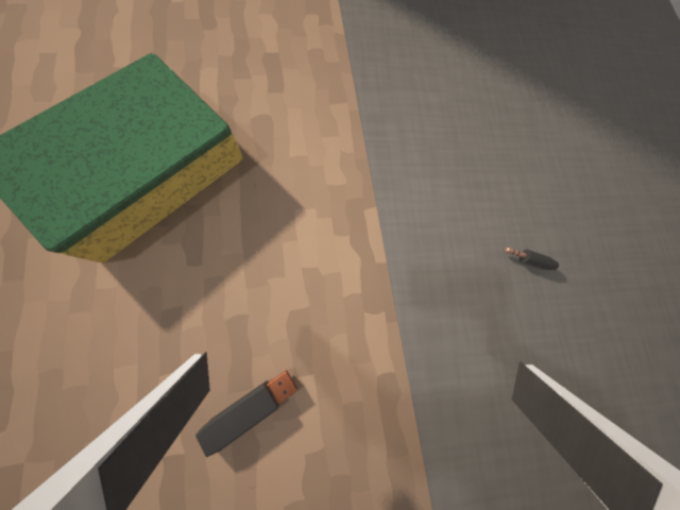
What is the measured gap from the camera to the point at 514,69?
21.3 cm

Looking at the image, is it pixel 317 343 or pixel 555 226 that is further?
pixel 555 226

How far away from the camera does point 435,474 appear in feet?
0.442

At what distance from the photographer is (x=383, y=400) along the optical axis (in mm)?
140

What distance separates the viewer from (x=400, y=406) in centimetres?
14.0

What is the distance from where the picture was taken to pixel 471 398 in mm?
146

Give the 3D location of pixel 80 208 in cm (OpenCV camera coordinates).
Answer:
(-12.6, -2.2, 11.6)

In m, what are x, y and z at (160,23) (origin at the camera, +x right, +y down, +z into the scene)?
(-0.136, -0.176, 0.182)

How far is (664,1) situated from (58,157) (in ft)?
1.851

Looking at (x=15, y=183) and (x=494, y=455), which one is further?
(x=494, y=455)

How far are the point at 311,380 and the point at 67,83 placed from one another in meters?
0.256

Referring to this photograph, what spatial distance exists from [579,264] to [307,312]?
20.0 centimetres

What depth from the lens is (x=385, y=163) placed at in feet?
0.580

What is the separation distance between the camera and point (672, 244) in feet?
0.619

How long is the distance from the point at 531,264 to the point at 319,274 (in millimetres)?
146

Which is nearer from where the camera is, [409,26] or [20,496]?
[20,496]

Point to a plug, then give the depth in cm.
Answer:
(534, 258), 16.2 cm

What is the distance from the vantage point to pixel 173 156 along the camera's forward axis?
5.02 inches

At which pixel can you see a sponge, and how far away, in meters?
[113,160], 0.123 meters

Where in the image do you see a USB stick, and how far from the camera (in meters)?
(244, 413), 0.122 meters
